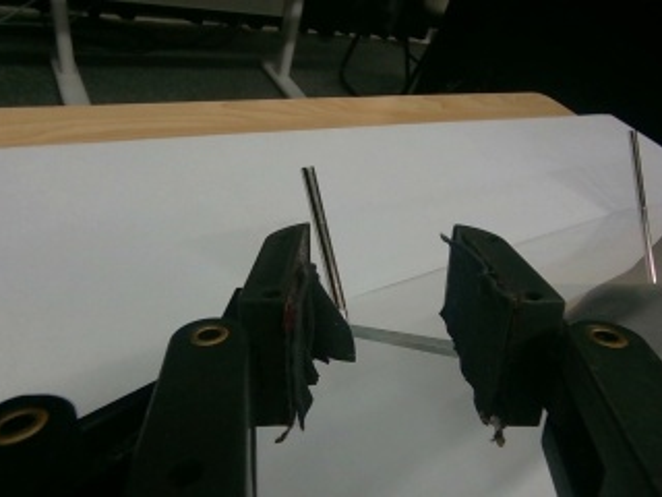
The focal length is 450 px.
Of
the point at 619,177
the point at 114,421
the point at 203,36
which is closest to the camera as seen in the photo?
the point at 114,421

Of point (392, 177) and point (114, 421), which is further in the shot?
point (392, 177)

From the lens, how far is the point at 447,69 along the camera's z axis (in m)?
1.380

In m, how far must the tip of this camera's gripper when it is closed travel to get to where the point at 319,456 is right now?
0.092

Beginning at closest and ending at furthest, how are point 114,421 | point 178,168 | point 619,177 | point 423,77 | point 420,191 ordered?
point 114,421, point 178,168, point 420,191, point 619,177, point 423,77

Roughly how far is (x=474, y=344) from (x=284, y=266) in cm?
4.0

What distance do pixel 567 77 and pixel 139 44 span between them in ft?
5.078

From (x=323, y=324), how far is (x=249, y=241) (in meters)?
0.135

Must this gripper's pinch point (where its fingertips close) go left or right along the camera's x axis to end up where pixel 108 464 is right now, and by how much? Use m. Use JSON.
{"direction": "left", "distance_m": 0.041}

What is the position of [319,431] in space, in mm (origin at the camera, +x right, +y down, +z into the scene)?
(-4, 70, 170)

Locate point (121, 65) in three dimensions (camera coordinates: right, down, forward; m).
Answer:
(-0.749, -0.653, 1.608)

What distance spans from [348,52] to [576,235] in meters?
1.983

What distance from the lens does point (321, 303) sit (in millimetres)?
105

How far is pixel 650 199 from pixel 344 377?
37.8 centimetres

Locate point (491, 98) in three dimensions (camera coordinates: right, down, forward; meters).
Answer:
(0.197, -0.185, 0.547)

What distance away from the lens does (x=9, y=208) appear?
0.210 metres

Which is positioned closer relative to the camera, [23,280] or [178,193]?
[23,280]

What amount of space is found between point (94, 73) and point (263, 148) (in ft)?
4.992

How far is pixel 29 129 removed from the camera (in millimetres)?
279

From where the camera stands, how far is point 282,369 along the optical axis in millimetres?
78

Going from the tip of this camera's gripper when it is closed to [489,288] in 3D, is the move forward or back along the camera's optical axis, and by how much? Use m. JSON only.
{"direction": "back", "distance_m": 0.032}

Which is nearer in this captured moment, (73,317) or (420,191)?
(73,317)

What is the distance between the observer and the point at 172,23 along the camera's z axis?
1980mm

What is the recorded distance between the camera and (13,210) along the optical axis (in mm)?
210

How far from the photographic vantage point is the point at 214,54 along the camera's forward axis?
6.132 ft

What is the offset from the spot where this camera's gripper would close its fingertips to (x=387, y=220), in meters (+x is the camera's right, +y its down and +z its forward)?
(0.023, -0.019, 0.168)

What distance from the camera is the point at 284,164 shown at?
29.5 centimetres
